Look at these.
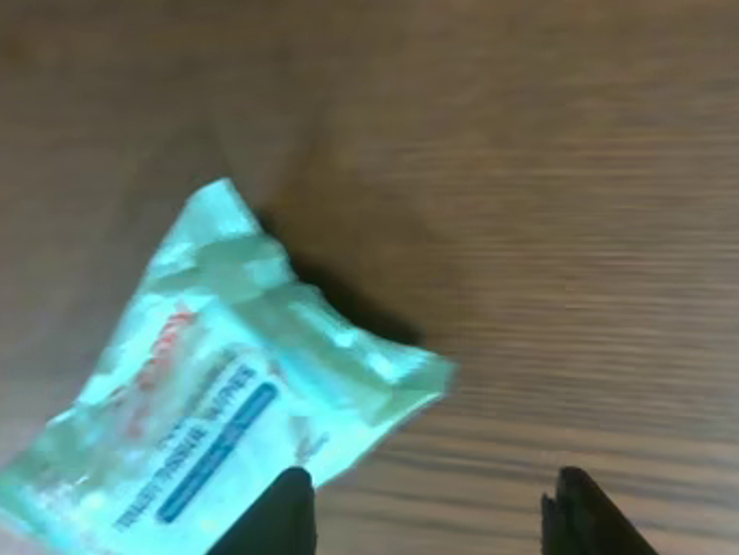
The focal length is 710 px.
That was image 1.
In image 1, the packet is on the left.
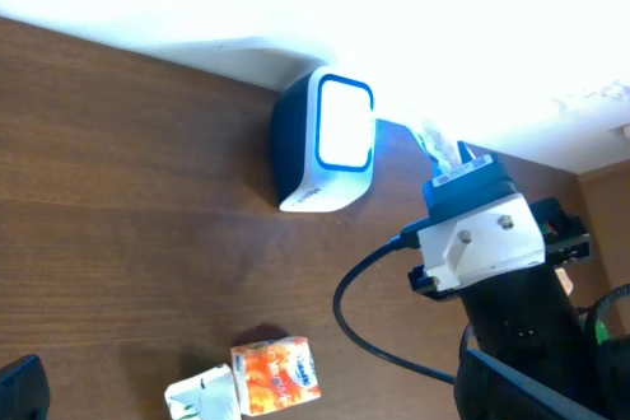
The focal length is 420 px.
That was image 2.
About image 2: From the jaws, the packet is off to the left as seen in the photo.
